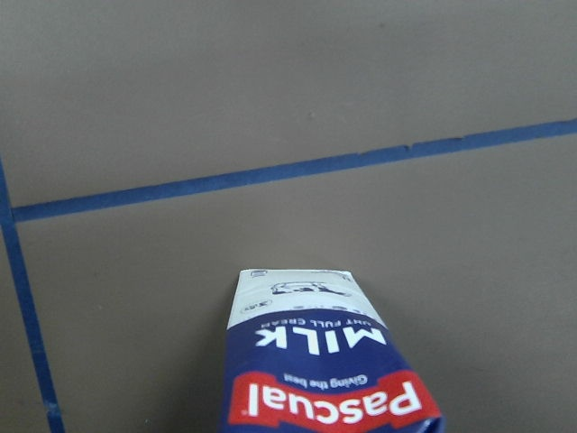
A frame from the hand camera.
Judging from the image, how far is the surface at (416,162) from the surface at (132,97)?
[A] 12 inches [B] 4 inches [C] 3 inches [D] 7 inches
[D]

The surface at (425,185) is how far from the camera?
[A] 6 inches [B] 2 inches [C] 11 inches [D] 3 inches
[C]

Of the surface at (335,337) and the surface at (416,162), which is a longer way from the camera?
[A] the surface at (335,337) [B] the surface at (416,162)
[B]

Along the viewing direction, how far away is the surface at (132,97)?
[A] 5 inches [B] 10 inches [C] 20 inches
[B]

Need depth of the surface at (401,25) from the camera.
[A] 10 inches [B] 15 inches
[A]

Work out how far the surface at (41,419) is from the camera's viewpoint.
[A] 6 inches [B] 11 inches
[B]

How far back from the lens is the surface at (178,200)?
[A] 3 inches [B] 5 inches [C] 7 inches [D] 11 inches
[D]

